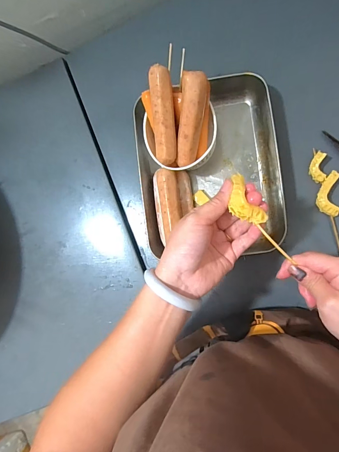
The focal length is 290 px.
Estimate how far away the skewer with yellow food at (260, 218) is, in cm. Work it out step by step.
Endpoints: (233, 174), (293, 264)
True size ≈ 11.3 cm
Apparent size = √((293 − 233)² + (264 − 174)²) = 108 px
Distance from the camera = focal length × true size ÷ apparent size = 290 × 11.3 ÷ 108 = 30.3 cm
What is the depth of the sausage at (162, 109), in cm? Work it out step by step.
Endpoints: (157, 63), (168, 166)
True size ≈ 13.7 cm
Apparent size = √((168 − 157)² + (166 − 63)²) = 104 px
Distance from the camera = focal length × true size ÷ apparent size = 290 × 13.7 ÷ 104 = 38.2 cm
